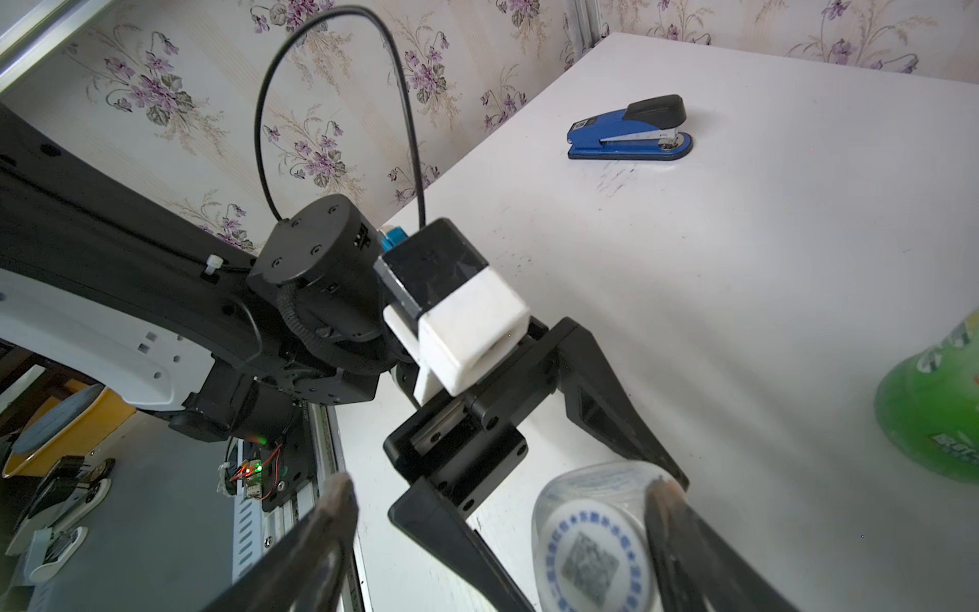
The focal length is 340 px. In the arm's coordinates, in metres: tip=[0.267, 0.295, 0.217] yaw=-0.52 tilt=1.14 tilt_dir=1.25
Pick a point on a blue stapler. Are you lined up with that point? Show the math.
Blue stapler: pixel (634, 132)
Spot straight below the gripper: (611, 548)
Error right in the image ≈ 0.106 m
Error up in the image ≈ 0.392 m
Image right, in the arm's axes = (cos(yaw), sin(yaw)) = (cos(-0.52), sin(-0.52)) = (0.868, -0.497)
Image up, in the arm's axes = (-sin(yaw), cos(yaw)) = (0.497, 0.868)
Move = error right × image right + error up × image up = 0.106 × (0.868, -0.497) + 0.392 × (0.497, 0.868) = (0.287, 0.288) m
Target = tip + move = (0.267, 0.295) + (0.287, 0.288) = (0.554, 0.583) m
Length of the move = √(0.287² + 0.288²) = 0.407 m
Lined up (within 0.02 m)? 0.407 ≥ 0.02, so no
